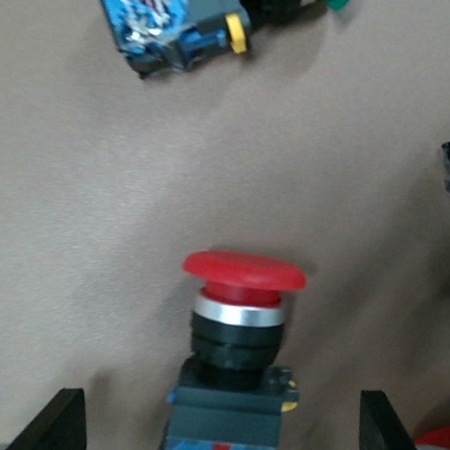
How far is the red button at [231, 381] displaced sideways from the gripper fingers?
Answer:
Right by 0.4 cm
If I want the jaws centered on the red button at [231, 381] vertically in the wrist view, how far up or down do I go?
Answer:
Up by 1.8 cm
